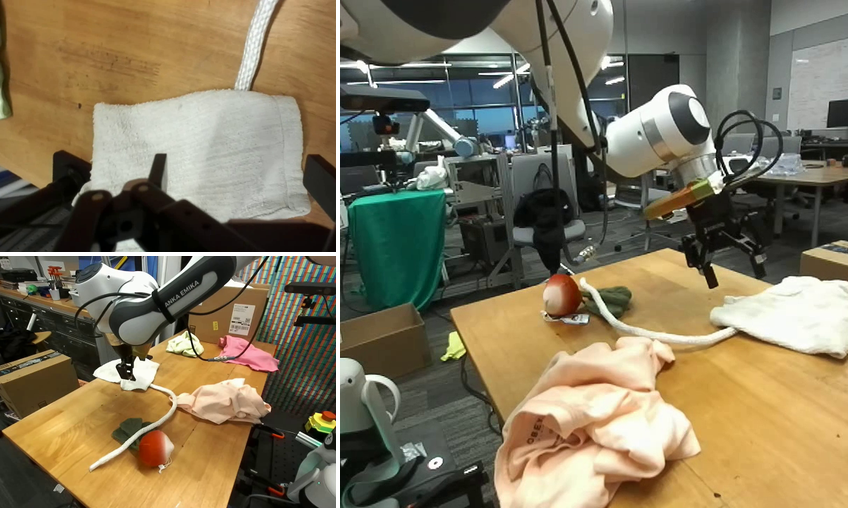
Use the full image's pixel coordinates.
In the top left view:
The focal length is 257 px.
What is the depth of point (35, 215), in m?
0.28
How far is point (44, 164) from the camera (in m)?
0.37
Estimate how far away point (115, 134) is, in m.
0.26
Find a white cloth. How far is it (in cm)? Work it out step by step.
Pixel: (190, 133)
Edges: (92, 163), (302, 151)
Apparent span = sqrt((302 - 92)^2 + (163 - 151)^2) = 210 px
Physical span: about 20.3 cm
Depth = focal length * physical span / apparent span = 257 * 20.3 / 210 = 24.8 cm
